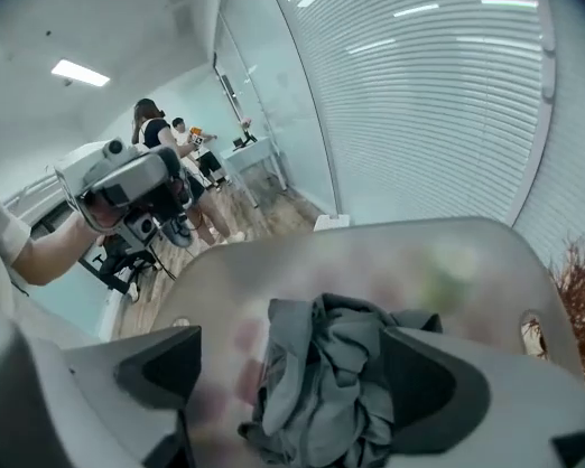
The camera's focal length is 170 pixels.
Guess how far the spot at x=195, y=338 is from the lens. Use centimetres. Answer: about 6 cm
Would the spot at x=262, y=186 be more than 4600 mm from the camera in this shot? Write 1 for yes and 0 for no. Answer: 0
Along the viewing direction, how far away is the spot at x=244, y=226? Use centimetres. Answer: about 203 cm
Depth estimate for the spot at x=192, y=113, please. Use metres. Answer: about 2.43 m
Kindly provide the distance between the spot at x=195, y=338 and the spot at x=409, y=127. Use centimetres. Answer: about 86 cm
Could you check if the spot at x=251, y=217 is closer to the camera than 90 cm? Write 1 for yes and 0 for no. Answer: 0
